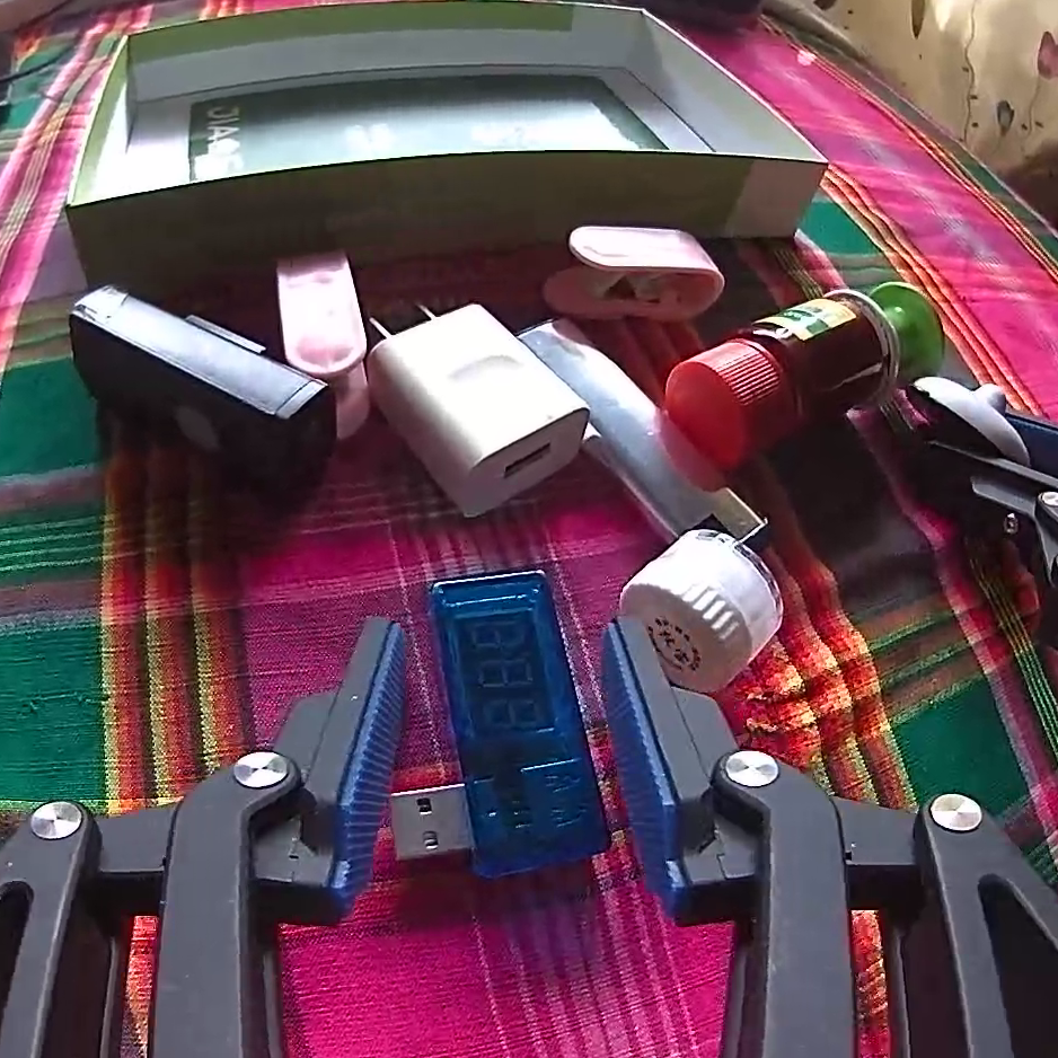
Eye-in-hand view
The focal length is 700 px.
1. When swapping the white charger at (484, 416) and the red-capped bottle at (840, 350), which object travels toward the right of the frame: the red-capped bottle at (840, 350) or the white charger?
the white charger
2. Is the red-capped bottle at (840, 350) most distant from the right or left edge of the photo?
left
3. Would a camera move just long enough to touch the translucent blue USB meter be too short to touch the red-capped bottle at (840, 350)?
yes
